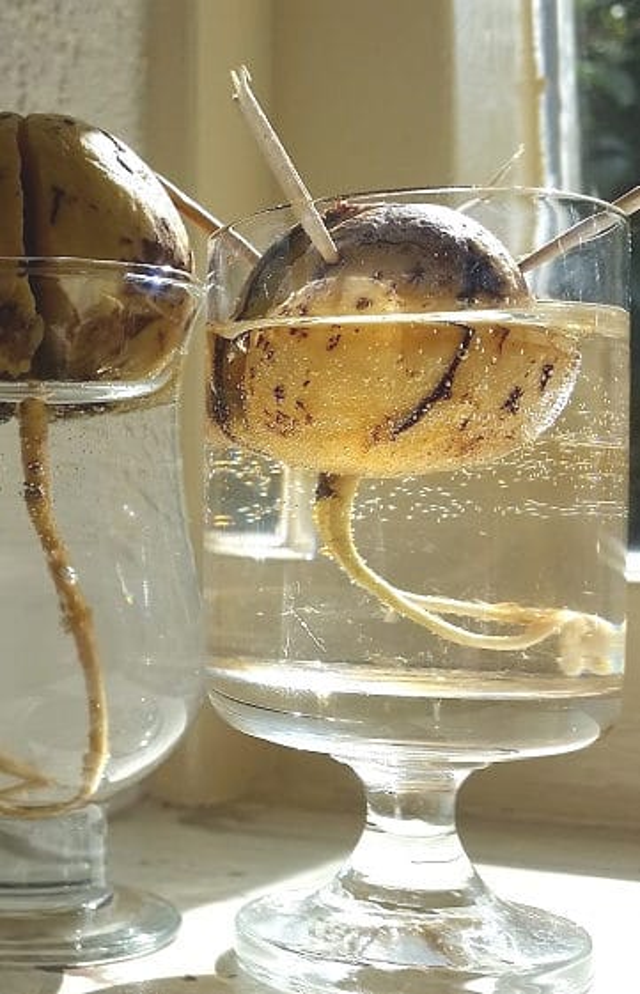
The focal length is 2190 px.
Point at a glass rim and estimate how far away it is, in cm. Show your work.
Pixel: (424, 190)
Edge pixels: (208, 236), (619, 208)
Size in the image = sqrt((619 - 208)**2 + (236 - 208)**2) = 412 px
Physical size ~ 6.4 cm
Distance = focal length * physical size / size in the image = 2190 * 6.4 / 412 = 34.0 cm
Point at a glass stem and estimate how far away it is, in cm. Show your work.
Pixel: (410, 837)
Edge pixels: (403, 750), (415, 906)
Size in the image = sqrt((415 - 403)**2 + (906 - 750)**2) = 156 px
Physical size ~ 2.5 cm
Distance = focal length * physical size / size in the image = 2190 * 2.5 / 156 = 35.1 cm
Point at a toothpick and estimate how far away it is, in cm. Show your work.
Pixel: (282, 165)
Edge pixels: (233, 71), (332, 261)
Size in the image = sqrt((332 - 233)**2 + (261 - 71)**2) = 214 px
Physical size ~ 3.3 cm
Distance = focal length * physical size / size in the image = 2190 * 3.3 / 214 = 33.8 cm
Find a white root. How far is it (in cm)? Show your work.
Pixel: (426, 610)
Edge pixels: (316, 521), (607, 670)
Size in the image = sqrt((607 - 316)**2 + (670 - 521)**2) = 327 px
Physical size ~ 4.9 cm
Distance = focal length * physical size / size in the image = 2190 * 4.9 / 327 = 32.8 cm
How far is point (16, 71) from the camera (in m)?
0.44
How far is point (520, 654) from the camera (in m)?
0.33
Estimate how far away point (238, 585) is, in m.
0.35
